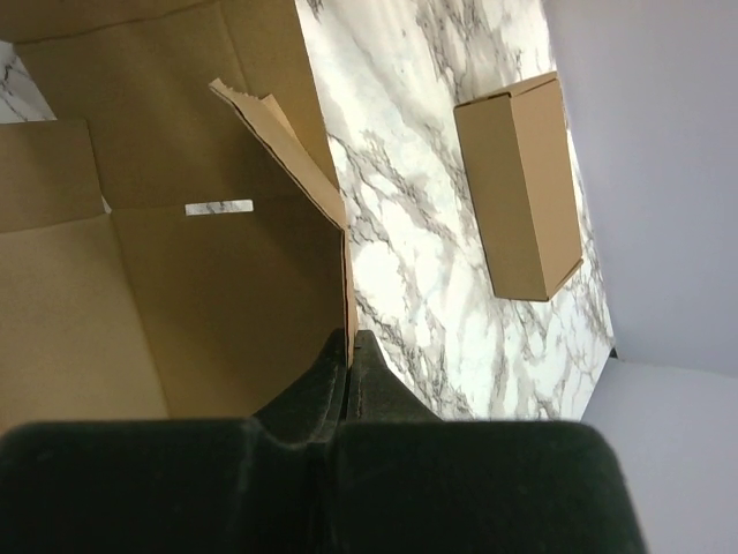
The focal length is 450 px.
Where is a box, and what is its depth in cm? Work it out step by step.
Location: (513, 127)
Edge pixels: (504, 88), (547, 301)
Size in pixels = sqrt((547 - 504)^2 + (301 - 88)^2) = 217 px
True size ≈ 18.1 cm
Distance = focal length * true size / size in pixels = 450 * 18.1 / 217 = 37.5 cm
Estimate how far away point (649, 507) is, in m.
0.53
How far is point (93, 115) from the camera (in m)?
0.17
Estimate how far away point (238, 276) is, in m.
0.17
